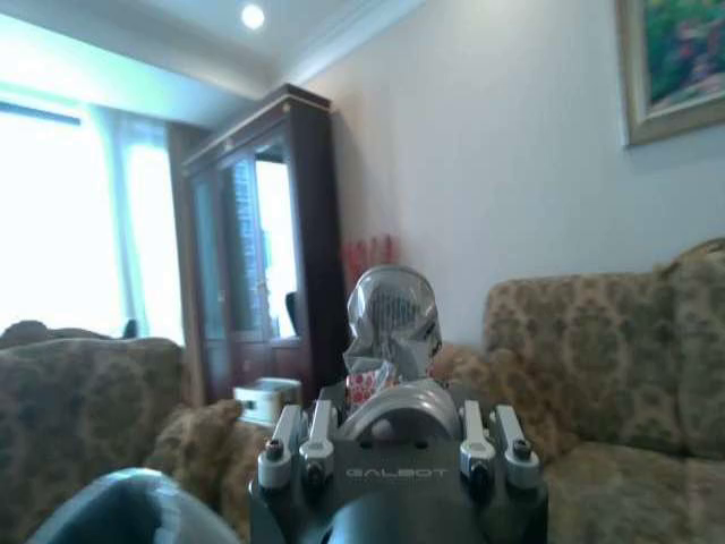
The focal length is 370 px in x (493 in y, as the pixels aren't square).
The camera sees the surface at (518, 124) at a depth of 2.01 meters.
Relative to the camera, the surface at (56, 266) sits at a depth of 2.91 meters.
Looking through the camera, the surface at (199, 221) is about 3.46 meters away.
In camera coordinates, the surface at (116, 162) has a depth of 3.24 meters.
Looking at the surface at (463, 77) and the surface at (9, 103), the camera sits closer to the surface at (463, 77).
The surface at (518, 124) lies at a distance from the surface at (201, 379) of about 3.09 meters.
